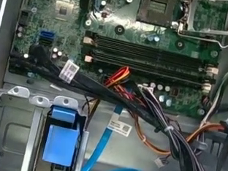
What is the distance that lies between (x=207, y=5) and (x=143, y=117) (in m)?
0.17

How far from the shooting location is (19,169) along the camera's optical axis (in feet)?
1.13

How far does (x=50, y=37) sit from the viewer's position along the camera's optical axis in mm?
334

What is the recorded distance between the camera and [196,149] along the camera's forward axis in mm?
337

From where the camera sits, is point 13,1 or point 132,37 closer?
point 13,1

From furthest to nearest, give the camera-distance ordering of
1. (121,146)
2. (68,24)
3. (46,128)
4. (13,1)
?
(121,146) → (68,24) → (13,1) → (46,128)

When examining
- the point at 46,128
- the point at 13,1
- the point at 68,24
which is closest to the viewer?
the point at 46,128

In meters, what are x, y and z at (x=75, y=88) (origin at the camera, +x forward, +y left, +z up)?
(0.281, 0.038, -0.003)

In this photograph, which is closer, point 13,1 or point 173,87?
point 13,1

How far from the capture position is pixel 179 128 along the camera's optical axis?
14.42 inches

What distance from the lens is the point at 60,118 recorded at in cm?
20.0

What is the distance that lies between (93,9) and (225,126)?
199 mm

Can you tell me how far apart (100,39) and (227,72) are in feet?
0.53

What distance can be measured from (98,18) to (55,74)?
0.11 m

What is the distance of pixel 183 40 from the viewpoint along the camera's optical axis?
0.37m

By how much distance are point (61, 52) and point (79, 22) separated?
0.04 meters

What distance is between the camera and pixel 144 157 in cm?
37.1

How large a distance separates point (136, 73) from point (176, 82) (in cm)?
5.1

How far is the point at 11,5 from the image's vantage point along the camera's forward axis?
283 mm

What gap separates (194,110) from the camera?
0.37m

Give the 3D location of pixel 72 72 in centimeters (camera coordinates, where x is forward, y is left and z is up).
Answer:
(26.9, 3.9, 1.3)

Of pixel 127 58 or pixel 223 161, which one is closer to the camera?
pixel 223 161

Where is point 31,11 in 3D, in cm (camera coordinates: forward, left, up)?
(33.5, 9.7, 8.8)
